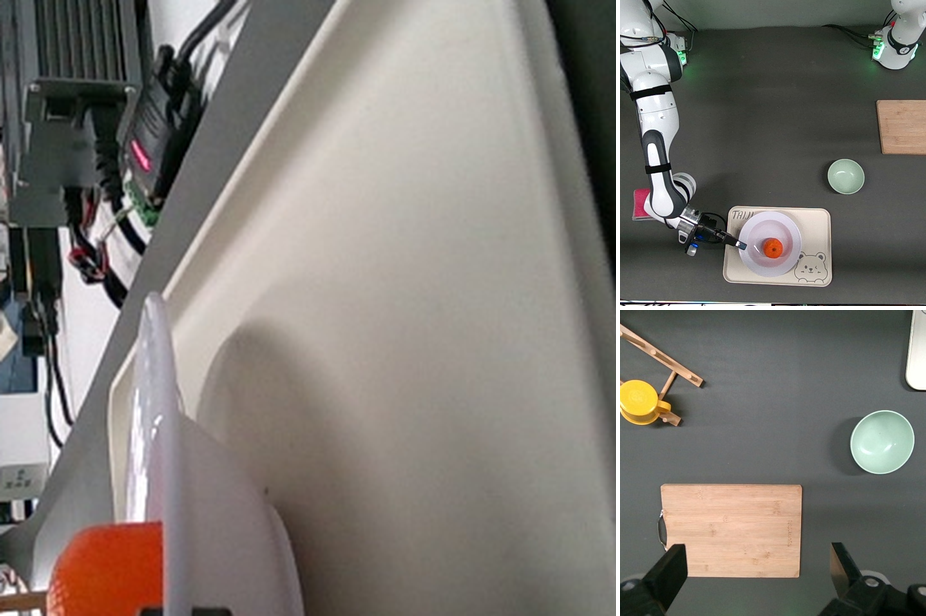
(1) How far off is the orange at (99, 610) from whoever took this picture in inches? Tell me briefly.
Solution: About 8.0 inches from the camera.
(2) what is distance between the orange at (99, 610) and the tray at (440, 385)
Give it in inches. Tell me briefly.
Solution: The distance is about 4.2 inches.
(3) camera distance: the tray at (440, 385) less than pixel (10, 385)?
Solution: Yes
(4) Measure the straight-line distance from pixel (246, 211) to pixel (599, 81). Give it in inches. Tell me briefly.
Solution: I'd say 5.3 inches.
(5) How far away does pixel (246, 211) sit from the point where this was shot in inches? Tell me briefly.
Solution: Its depth is about 9.7 inches.
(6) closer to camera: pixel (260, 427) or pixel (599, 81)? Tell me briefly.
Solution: Should be pixel (599, 81).
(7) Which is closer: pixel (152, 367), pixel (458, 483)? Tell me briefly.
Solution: Closer: pixel (458, 483)
